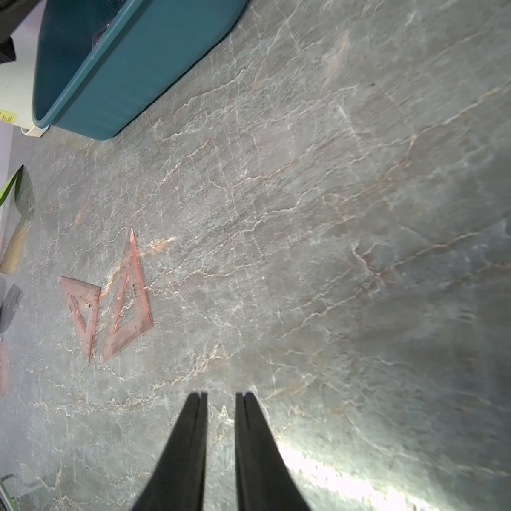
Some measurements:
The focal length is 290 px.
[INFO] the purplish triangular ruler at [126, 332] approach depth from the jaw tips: 12 centimeters
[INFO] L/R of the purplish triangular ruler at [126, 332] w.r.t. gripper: left
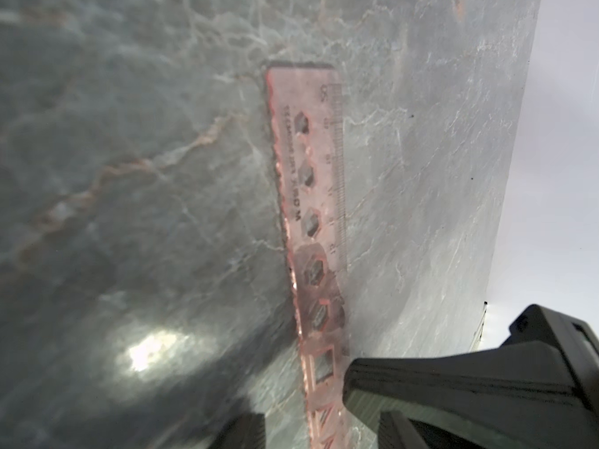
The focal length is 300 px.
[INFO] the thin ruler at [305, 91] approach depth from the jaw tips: 3 centimeters
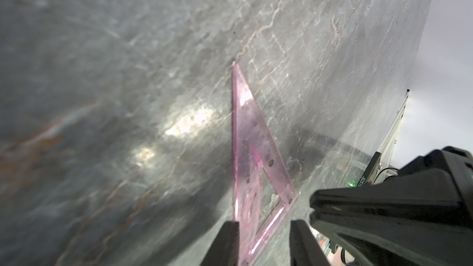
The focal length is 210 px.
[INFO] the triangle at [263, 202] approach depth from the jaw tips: 3 centimeters
